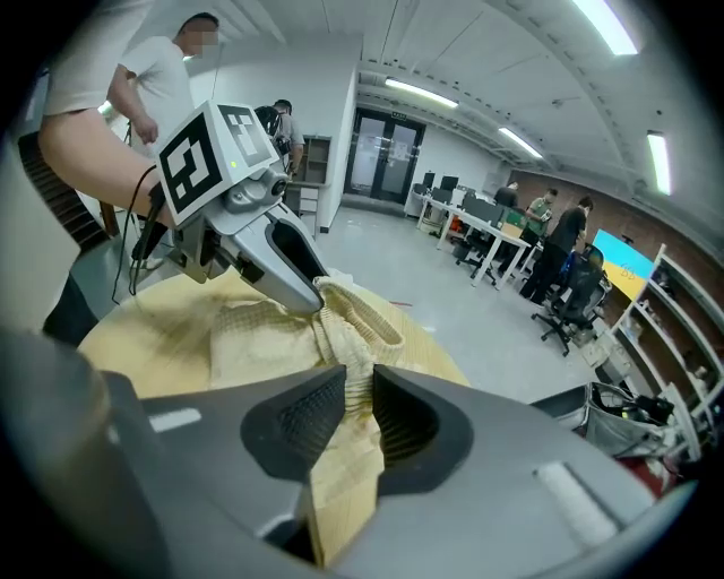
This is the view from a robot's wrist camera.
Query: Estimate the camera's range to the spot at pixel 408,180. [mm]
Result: 4725 mm
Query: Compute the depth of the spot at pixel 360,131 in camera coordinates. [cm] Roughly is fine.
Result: 393 cm
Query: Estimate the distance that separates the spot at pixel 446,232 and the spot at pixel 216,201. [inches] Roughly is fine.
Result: 136 in
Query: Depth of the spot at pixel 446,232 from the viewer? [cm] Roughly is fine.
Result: 296 cm
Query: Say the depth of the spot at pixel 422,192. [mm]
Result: 4142 mm
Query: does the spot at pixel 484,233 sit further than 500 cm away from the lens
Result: no
